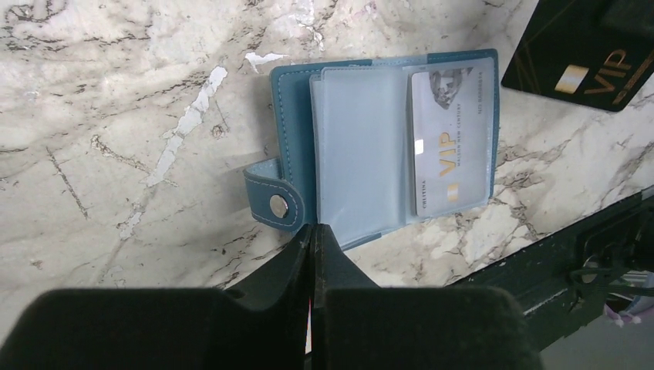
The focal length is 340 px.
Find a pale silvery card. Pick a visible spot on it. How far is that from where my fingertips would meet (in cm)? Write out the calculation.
Where the fingertips would meet: pixel (313, 231), depth ~ 14.9 cm
Pale silvery card: pixel (453, 88), depth ~ 19.4 cm
Forward = object depth - fingertip depth = 19.4 - 14.9 = 4.5 cm
Right of the fingertips ~ 7.9 cm
Down from the fingertips ~ -7.8 cm
Total distance = sqrt(forward**2 + right**2 + down**2) = sqrt(4.5**2 + 7.9**2 + (-7.8)**2) = 12.0 cm
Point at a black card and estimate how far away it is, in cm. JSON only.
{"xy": [582, 62], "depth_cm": 13.9}
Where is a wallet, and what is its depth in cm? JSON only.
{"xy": [382, 166], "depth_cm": 18.6}
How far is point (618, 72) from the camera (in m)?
0.138
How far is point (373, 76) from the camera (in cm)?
16.7
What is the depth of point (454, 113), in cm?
19.9
